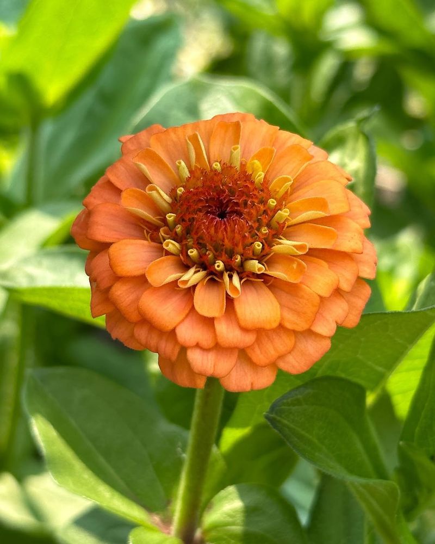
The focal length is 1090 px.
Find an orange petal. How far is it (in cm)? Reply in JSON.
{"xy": [325, 193], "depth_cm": 22.6}
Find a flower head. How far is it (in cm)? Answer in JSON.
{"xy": [226, 250], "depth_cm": 22.6}
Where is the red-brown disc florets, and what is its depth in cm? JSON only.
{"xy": [224, 217], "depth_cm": 23.3}
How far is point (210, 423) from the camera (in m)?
0.233
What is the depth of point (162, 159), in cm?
23.3
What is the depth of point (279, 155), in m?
0.236
